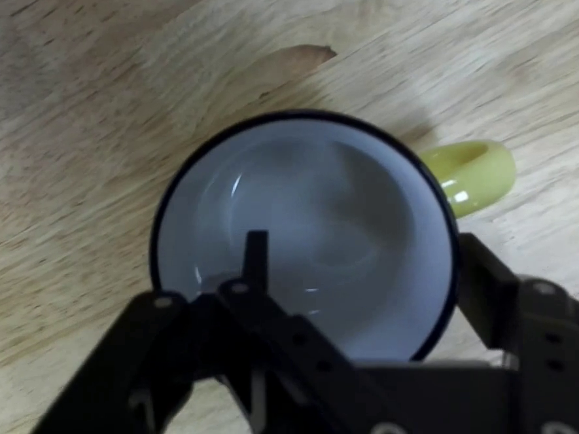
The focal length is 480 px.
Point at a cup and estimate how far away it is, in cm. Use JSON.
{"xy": [311, 205], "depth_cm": 21.7}
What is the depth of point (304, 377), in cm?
8.4
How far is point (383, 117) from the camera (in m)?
0.222
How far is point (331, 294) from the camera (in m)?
0.213
